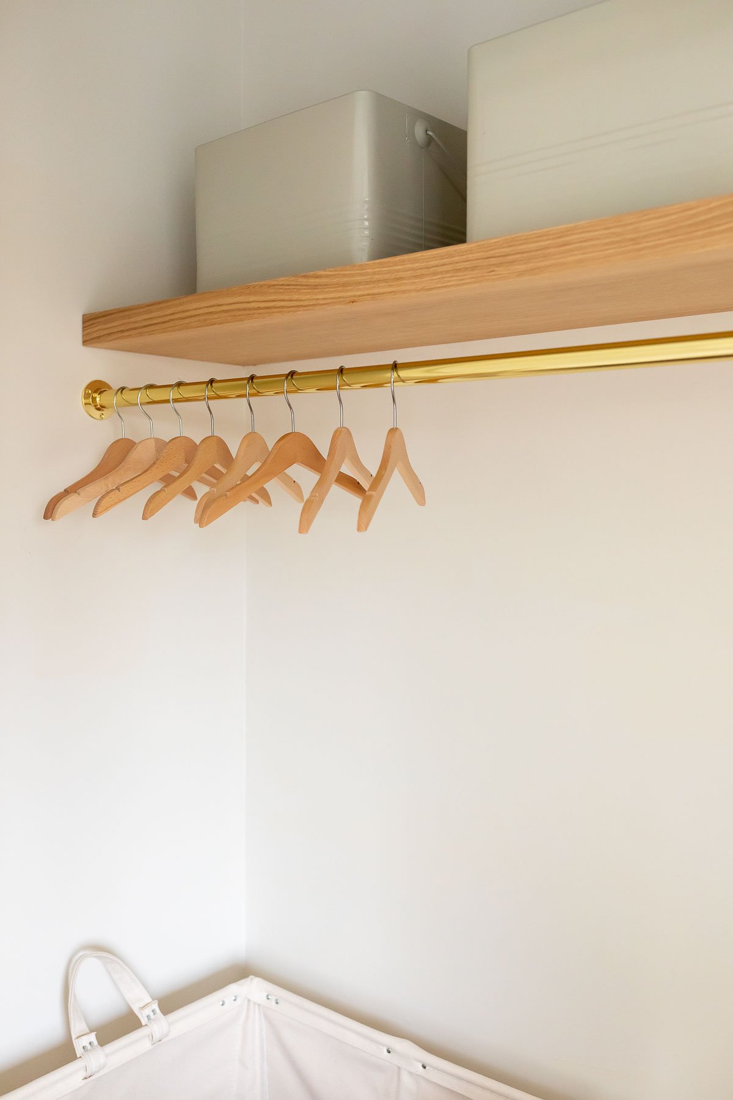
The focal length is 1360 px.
1. Report the depth value at the fabric strap on hamper. Measure in m. Roughly is fine.
2.2 meters
2. Seen from the camera, which is farther off, the point at x=93, y=924 or the beige storage bin at x=325, y=190?
the point at x=93, y=924
3. Which sits further from the lens, the point at x=189, y=674 or the beech wood hanger at x=389, y=467?
the point at x=189, y=674
